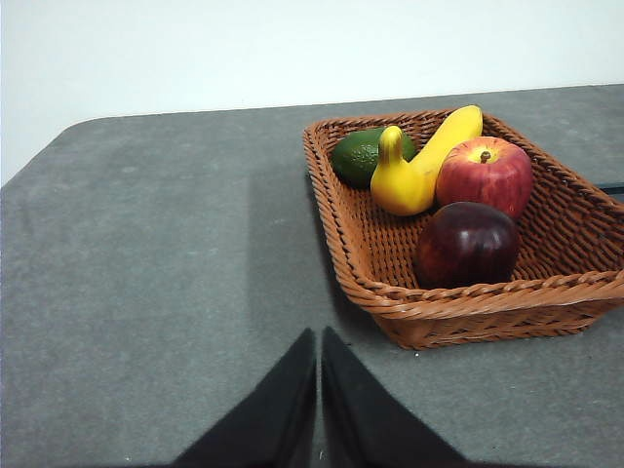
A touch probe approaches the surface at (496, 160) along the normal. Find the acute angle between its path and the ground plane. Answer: 78 deg
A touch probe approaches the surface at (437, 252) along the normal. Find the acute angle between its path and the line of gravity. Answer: 78 deg
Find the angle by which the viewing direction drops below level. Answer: 33 deg
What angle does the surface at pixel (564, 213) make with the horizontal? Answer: 66 deg
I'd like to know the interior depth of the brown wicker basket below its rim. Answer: 54 millimetres
